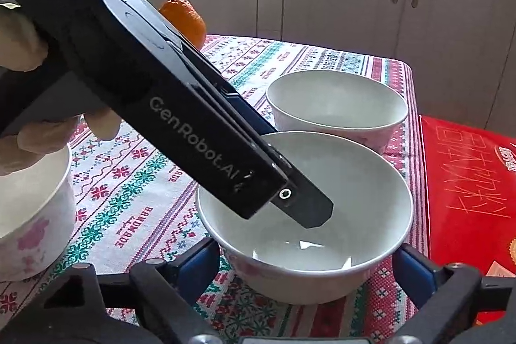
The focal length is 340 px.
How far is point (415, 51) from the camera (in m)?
1.025
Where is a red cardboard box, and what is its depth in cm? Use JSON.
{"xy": [509, 204], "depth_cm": 26.8}
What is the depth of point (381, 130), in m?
0.225
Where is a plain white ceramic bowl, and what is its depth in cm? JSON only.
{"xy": [357, 108], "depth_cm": 30.0}
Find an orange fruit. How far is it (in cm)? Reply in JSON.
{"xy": [179, 13], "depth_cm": 41.4}
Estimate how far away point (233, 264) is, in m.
0.128
